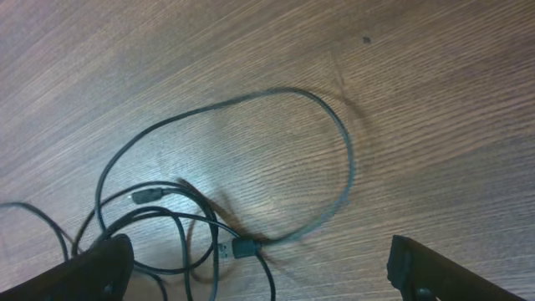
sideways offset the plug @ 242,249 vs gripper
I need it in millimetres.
18 mm to the left
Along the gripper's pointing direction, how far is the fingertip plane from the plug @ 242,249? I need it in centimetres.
9.1 cm
